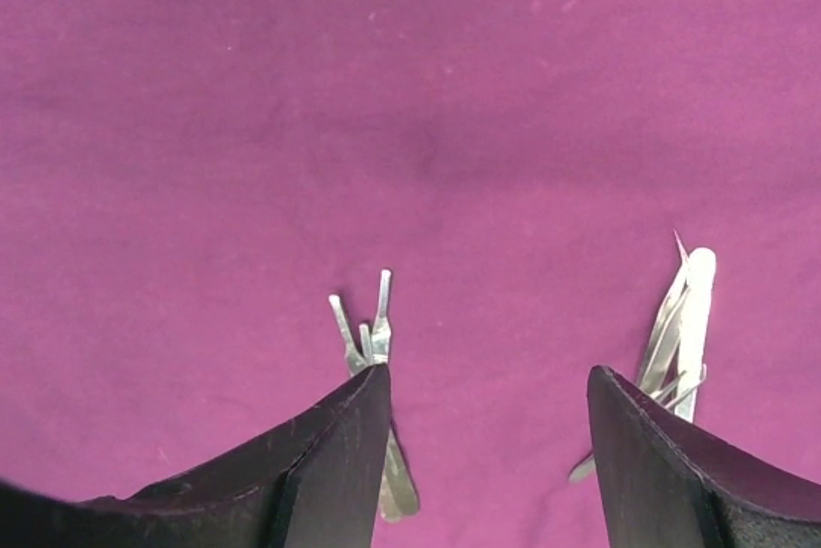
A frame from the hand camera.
1. Okay so which is closer to the fingers, the cloth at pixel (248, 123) or the scissors at pixel (399, 501)?
the cloth
